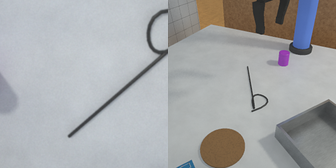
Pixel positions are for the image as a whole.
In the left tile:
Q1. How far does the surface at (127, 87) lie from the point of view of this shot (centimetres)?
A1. 27.3 cm.

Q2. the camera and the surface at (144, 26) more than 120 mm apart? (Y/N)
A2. Y.

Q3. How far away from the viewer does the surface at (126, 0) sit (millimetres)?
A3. 243 mm.

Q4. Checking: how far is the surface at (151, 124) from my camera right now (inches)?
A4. 11.5 in.

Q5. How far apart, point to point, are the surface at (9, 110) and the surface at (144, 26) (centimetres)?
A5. 18.9 cm.

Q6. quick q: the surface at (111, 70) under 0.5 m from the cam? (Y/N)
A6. Y.

